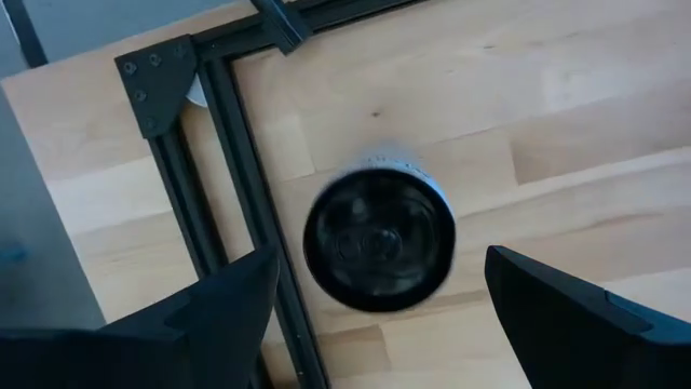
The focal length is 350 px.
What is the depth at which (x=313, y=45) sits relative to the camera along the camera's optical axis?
0.261 m

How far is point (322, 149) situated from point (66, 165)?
22.5 cm

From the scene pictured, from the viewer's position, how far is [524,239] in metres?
0.277

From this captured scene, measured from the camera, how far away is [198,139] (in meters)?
0.282

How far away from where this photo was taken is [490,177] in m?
0.269

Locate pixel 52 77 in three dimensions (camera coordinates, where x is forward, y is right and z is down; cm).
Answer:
(28.4, -24.4, -9.9)

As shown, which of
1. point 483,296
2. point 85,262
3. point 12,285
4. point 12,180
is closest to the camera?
point 483,296

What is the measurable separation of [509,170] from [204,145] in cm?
24.1

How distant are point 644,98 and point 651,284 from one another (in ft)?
0.476

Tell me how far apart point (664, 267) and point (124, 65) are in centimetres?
44.0

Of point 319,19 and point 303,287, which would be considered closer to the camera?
point 319,19

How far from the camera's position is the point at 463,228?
0.919 feet

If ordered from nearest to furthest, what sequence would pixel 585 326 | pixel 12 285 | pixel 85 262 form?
1. pixel 585 326
2. pixel 85 262
3. pixel 12 285

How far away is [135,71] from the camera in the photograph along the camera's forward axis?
0.843ft

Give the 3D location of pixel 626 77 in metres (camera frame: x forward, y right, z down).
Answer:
(0.245, 0.197, -0.086)

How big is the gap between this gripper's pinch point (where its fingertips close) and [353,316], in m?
0.214

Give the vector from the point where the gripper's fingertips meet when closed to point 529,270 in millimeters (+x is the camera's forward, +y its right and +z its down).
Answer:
(-25, 34, -1)

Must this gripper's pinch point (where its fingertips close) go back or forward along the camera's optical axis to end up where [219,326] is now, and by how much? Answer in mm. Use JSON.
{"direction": "back", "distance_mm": 41}

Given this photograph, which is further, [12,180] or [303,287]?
[12,180]

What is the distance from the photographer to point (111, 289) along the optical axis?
32.3cm

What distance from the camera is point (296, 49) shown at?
261 mm

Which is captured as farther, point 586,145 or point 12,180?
point 12,180

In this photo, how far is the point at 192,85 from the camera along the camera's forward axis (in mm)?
260

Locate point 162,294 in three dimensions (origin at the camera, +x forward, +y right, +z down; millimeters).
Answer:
(315, -169, 87)

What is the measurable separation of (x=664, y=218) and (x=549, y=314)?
27.0 centimetres

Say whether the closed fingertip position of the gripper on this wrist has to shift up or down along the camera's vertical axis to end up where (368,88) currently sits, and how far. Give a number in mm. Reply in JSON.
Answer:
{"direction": "up", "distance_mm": 102}

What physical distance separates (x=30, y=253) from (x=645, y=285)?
146.2cm
